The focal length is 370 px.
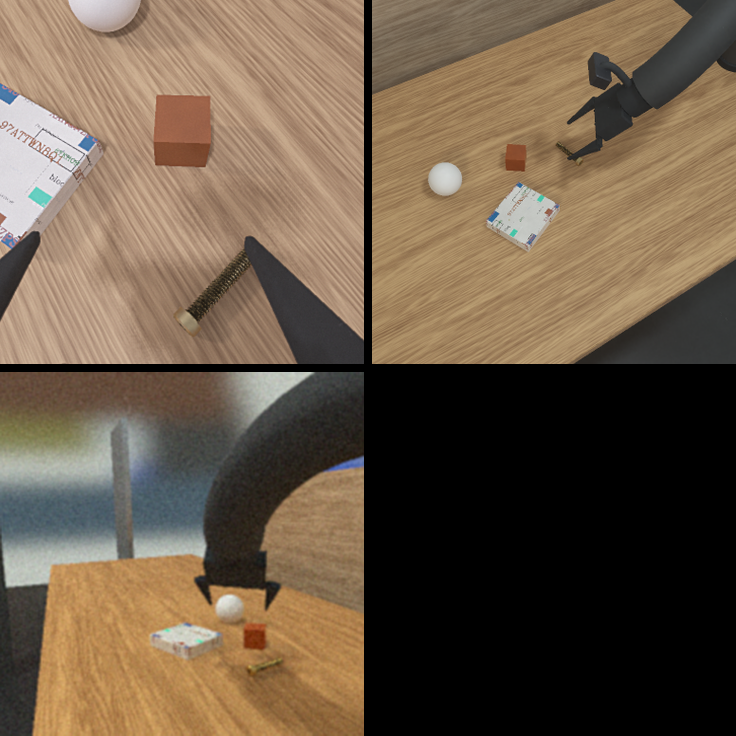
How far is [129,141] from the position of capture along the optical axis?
303mm

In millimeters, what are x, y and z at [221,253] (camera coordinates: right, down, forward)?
(27, 50, 271)

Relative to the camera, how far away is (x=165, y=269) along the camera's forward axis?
265mm

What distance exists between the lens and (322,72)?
1.100ft

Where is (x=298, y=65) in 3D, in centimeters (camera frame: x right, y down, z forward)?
(10.2, -10.3, 33.8)

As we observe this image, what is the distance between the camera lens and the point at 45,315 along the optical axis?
24.9cm

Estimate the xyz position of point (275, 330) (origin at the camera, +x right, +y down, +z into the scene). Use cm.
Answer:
(5.9, 9.7, 25.4)

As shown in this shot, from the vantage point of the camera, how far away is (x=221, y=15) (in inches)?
14.11

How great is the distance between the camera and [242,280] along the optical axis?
10.43 inches

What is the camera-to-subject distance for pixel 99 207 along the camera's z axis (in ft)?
0.919

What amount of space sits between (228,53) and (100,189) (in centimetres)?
17.2

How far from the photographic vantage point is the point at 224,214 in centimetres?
28.2

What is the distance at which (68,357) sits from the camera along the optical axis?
241 mm
